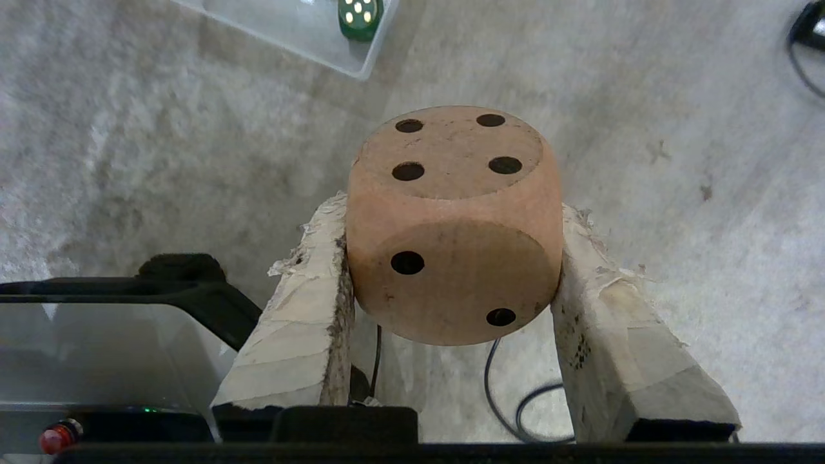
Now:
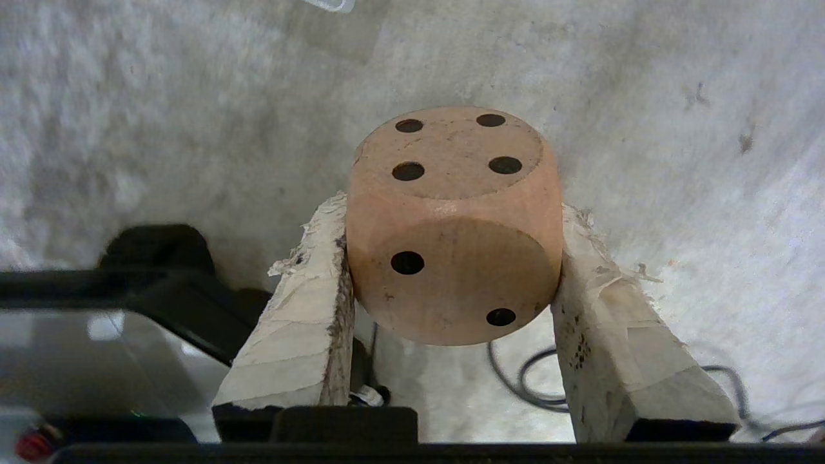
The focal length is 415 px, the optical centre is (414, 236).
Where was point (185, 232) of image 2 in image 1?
[208, 261]
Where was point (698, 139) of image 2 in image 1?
[665, 188]
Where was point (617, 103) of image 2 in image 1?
[592, 156]
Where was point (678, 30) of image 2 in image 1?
[638, 98]
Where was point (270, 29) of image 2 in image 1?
[299, 92]
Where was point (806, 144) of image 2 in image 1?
[758, 194]
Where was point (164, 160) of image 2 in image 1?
[196, 199]
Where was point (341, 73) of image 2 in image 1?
[357, 129]
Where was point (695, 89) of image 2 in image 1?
[658, 146]
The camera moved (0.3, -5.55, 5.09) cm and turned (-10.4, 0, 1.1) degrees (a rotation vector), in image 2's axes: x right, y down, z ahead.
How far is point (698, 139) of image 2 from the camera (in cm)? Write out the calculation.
Same point in image 1: (665, 188)
Lens distortion: small
With the camera's turn undone = (665, 188) rotated by (10.4, 0, -1.1) degrees = (673, 104)
Shift in y = 104 - 139 = -35 px
Pixels from centre = 104 - 236 = -132 px
Depth = (focal length * move down - pixels from centre * move ahead) / shift = (415 * (-5.55) - (-132) * 5.09) / (-35) = (-2303.25 - (-671.88)) / (-35) = -1631.37 / (-35) = 46.6 cm
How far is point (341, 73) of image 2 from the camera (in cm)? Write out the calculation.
Same point in image 1: (357, 129)
Lens distortion: small
With the camera's turn undone = (357, 129) rotated by (10.4, 0, -1.1) degrees = (350, 45)
Shift in y = 45 - 73 = -28 px
Pixels from centre = 45 - 236 = -191 px
Depth = (focal length * move down - pixels from centre * move ahead) / shift = (415 * (-5.55) - (-191) * 5.09) / (-28) = (-2303.25 - (-972.19)) / (-28) = -1331.06 / (-28) = 47.5 cm
